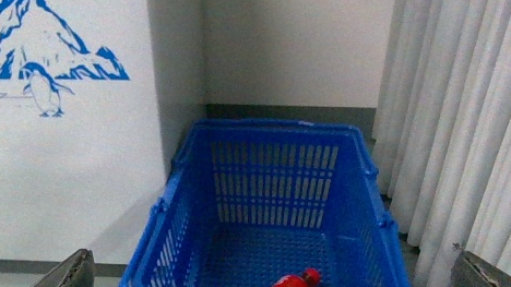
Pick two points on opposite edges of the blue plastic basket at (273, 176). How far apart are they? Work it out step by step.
Actual size ≈ 34.3 cm
Edges: (137, 247), (405, 269)
Size in the image = √((405 - 137)² + (269 - 247)²) = 269 px
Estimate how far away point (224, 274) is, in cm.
85.6
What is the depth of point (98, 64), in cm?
59.5
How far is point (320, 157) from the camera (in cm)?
88.8
